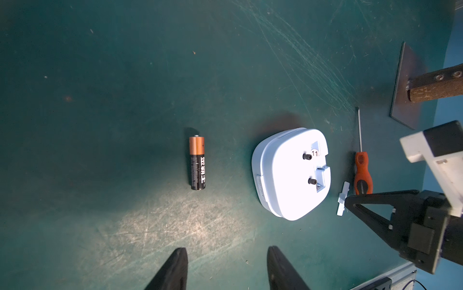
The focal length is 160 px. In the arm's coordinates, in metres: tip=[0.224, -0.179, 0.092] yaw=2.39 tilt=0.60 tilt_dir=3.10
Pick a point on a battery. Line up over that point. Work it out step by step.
Battery: at (196, 141)
Where the gripper would land: (192, 201)
Offset right in the picture ≈ 0.002 m
Offset up in the picture ≈ 0.058 m
Picture right, in the arm's axes = (cos(yaw), sin(yaw)) = (cos(2.39), sin(2.39)) = (-0.731, 0.683)
Picture up, in the arm's axes = (-sin(yaw), cos(yaw)) = (-0.683, -0.731)
Move = offset right · picture right + offset up · picture up = 0.002 · (-0.731, 0.683) + 0.058 · (-0.683, -0.731) = (-0.041, -0.041) m
New position = tip + move = (0.224, -0.179) + (-0.041, -0.041) = (0.183, -0.220) m
Distance to move = √((-0.041)² + (-0.041)²) = 0.058 m
Lined up before moving (within 0.02 m)? 0.058 ≥ 0.02, so no
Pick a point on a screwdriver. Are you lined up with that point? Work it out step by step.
Screwdriver: at (362, 181)
Where the gripper would land: (192, 201)
Offset right in the picture ≈ 0.295 m
Offset up in the picture ≈ -0.008 m, ignoring height (the point only appears above the landing spot because of the viewpoint)
Picture right, in the arm's axes = (cos(yaw), sin(yaw)) = (cos(2.39), sin(2.39)) = (-0.731, 0.683)
Picture up, in the arm's axes = (-sin(yaw), cos(yaw)) = (-0.683, -0.731)
Move = offset right · picture right + offset up · picture up = 0.295 · (-0.731, 0.683) + (-0.008) · (-0.683, -0.731) = (-0.210, 0.207) m
New position = tip + move = (0.224, -0.179) + (-0.210, 0.207) = (0.014, 0.028) m
Distance to move = √((-0.210)² + 0.207²) = 0.295 m
Lined up (within 0.02 m)? 0.295 ≥ 0.02, so no
